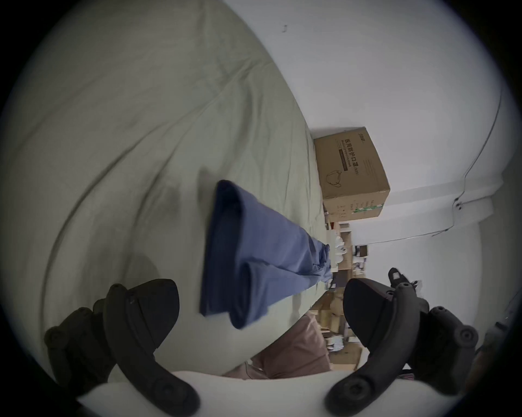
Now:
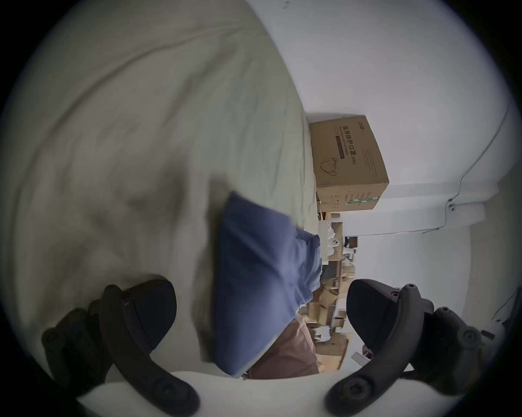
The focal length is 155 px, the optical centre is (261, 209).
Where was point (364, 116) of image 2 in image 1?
[364, 128]
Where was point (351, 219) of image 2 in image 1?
[361, 228]
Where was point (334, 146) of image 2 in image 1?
[337, 160]
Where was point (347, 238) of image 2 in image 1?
[357, 247]
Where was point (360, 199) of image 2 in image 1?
[365, 207]
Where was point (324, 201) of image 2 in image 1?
[331, 212]
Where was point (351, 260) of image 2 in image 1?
[361, 268]
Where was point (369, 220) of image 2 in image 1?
[376, 227]
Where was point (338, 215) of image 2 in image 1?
[347, 225]
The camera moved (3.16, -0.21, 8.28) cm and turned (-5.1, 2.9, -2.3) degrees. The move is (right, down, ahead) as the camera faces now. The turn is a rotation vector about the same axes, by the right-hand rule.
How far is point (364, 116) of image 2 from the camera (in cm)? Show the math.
Same point in image 1: (364, 128)
Lens distortion: too large to triangulate
Estimated depth: about 91.3 cm
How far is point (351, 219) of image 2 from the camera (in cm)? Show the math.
Same point in image 1: (361, 228)
Lens distortion: too large to triangulate
Estimated depth: about 297.1 cm
